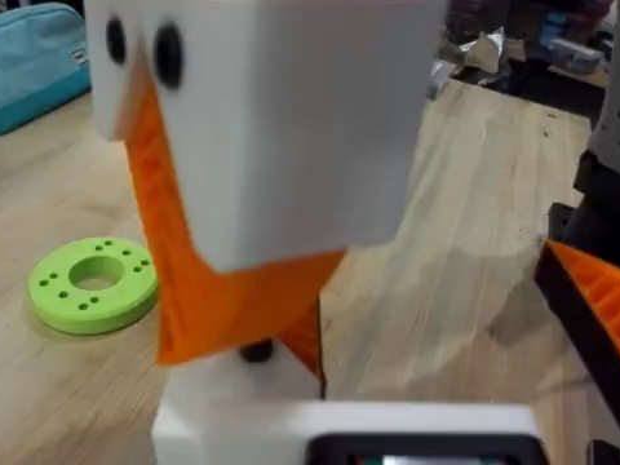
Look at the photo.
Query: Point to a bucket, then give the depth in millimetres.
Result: I don't see a bucket.
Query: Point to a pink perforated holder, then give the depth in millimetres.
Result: The camera can't see the pink perforated holder from here.
